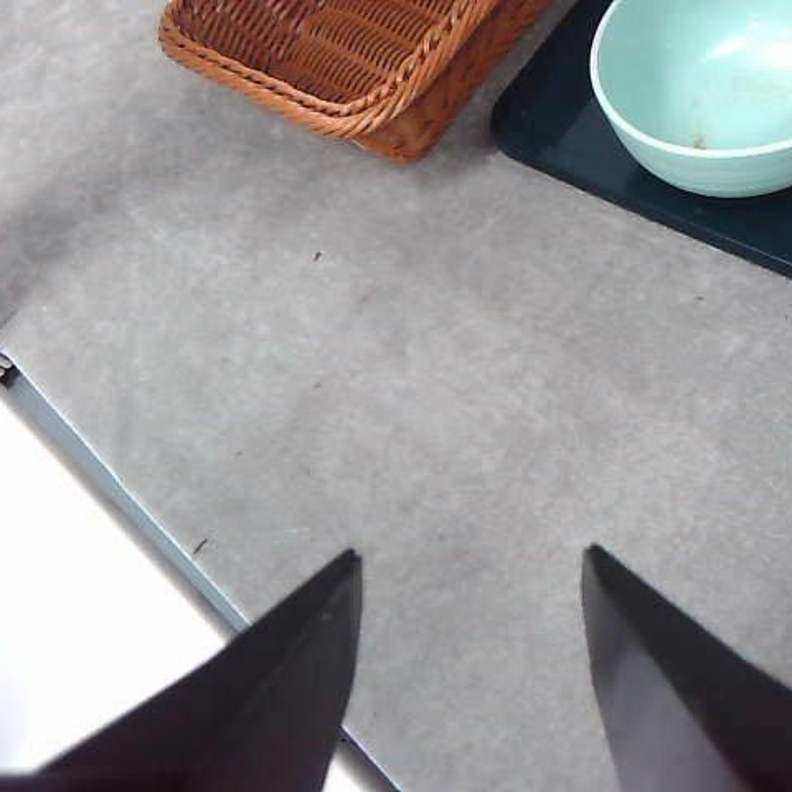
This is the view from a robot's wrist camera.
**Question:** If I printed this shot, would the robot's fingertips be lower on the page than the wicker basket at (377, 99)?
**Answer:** Yes

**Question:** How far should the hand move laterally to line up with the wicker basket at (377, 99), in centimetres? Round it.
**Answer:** Left: 4 centimetres

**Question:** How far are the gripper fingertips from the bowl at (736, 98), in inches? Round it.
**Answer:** 12 inches

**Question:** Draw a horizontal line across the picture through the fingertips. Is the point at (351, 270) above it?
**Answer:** Yes

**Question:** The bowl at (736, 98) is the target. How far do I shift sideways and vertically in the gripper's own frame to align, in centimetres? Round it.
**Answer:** Right: 12 centimetres / up: 7 centimetres

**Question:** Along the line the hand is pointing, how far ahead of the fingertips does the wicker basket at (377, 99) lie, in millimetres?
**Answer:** 259 millimetres

